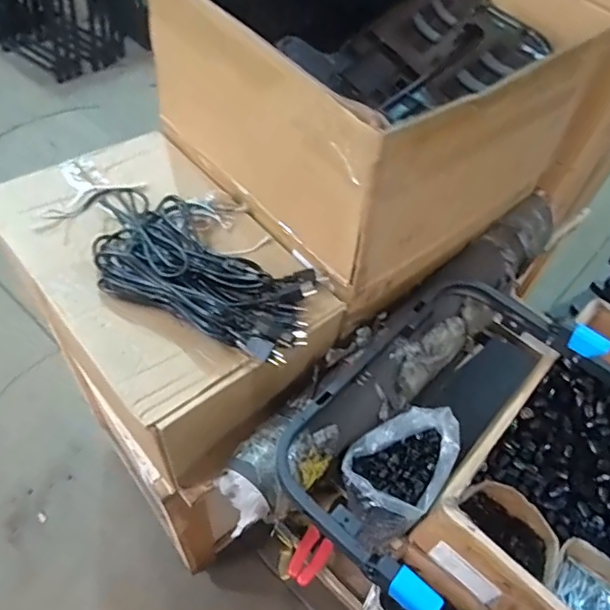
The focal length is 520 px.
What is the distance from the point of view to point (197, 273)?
79.6 centimetres

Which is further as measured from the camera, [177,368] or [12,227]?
[12,227]

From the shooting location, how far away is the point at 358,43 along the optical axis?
824 millimetres

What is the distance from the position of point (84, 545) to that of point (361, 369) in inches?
44.12

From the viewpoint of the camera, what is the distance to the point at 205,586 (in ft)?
4.455

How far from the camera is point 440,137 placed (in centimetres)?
66.2

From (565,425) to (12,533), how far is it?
1.445m

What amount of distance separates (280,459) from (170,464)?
0.568ft

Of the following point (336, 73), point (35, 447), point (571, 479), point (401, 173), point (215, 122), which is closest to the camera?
point (401, 173)

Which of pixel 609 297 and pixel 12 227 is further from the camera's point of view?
pixel 609 297

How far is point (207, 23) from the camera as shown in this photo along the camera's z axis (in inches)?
33.79

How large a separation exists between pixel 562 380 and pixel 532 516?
27.5cm

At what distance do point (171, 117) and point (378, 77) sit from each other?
0.372 m

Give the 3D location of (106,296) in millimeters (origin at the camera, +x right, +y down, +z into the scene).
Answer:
(-297, -11, 786)

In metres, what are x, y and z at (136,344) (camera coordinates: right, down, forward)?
(-0.240, 0.057, 0.741)

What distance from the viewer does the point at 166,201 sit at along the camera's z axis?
0.877 metres

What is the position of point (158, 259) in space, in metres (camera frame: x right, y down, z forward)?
(-0.228, -0.070, 0.822)

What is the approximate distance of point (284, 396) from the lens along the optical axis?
825mm

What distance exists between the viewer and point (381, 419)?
2.566ft

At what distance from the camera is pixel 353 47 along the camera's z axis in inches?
32.11

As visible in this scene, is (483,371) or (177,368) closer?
(177,368)

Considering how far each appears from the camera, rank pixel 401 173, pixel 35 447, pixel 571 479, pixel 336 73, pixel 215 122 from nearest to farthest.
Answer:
pixel 401 173 → pixel 336 73 → pixel 571 479 → pixel 215 122 → pixel 35 447

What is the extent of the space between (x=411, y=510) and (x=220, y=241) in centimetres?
51.4
